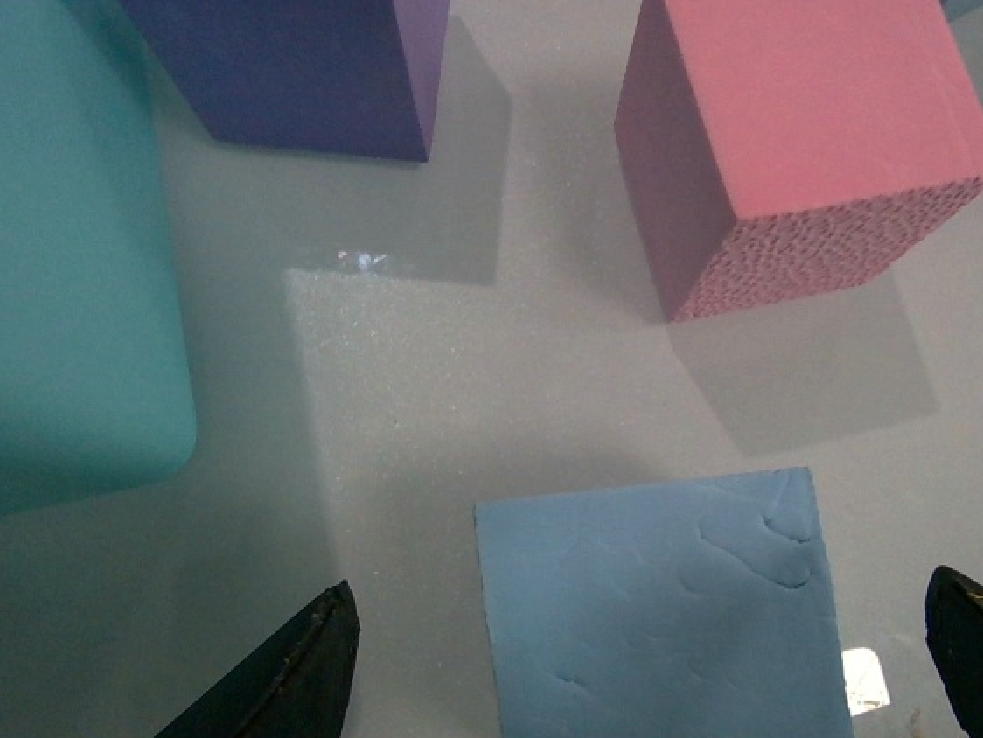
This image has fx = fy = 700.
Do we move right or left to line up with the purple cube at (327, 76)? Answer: left
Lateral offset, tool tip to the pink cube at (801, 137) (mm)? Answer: 39 mm to the right
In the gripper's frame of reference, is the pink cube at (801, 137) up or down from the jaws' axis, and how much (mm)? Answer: 50 mm up
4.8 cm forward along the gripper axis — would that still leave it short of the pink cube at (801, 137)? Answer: yes
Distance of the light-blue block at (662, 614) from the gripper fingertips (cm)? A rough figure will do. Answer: 2 cm
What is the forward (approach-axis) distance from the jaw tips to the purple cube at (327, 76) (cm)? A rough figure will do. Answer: 10 cm
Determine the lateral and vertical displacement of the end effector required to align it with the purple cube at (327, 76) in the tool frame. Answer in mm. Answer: 62 mm to the left, 60 mm up
